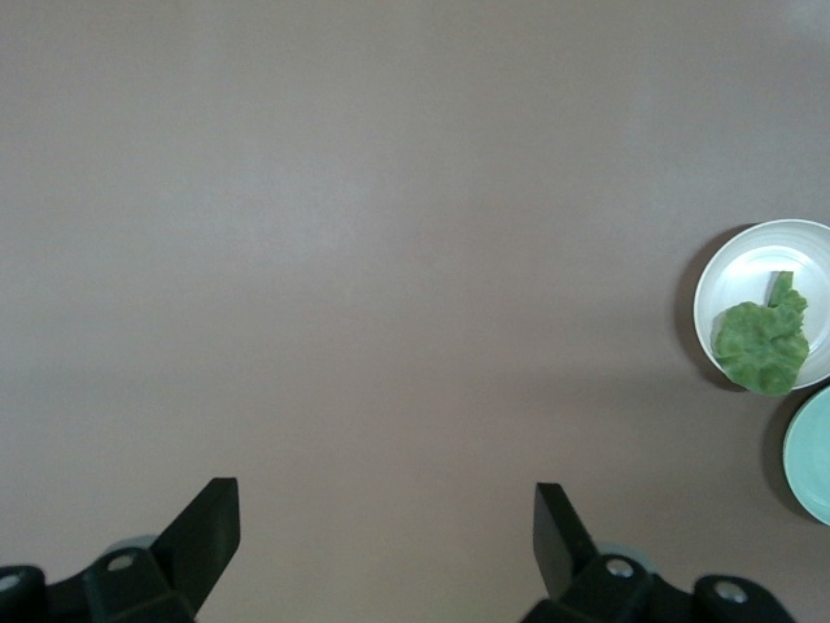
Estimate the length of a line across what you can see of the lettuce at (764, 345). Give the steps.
Physical size ≈ 10.1 cm
Edge pixels: (726, 373), (802, 320)
Size in the image = √((802 - 726)² + (373 - 320)²) = 93 px
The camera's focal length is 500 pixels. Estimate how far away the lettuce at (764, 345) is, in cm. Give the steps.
Depth = focal length × physical size / size in the image = 500 × 10.1 / 93 = 54.3 cm
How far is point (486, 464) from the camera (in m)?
0.640
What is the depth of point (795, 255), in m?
0.578
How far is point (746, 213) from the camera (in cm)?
58.6
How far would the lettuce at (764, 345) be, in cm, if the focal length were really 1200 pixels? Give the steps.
Depth = focal length × physical size / size in the image = 1200 × 10.1 / 93 = 130.3 cm
